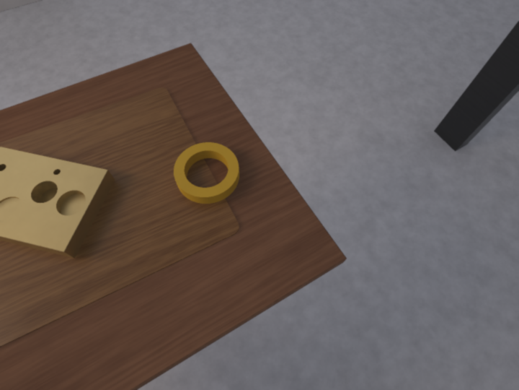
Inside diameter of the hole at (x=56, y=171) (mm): 12 millimetres
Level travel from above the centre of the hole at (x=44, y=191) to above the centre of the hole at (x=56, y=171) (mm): 39 millimetres
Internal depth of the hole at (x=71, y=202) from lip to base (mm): 13 millimetres
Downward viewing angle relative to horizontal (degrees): 62 deg
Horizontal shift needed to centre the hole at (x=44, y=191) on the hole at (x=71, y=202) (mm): 52 millimetres
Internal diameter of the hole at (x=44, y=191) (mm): 41 millimetres
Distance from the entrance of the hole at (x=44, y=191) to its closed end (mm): 24 millimetres
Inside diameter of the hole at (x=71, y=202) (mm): 45 millimetres
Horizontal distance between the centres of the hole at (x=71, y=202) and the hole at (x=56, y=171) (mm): 69 millimetres
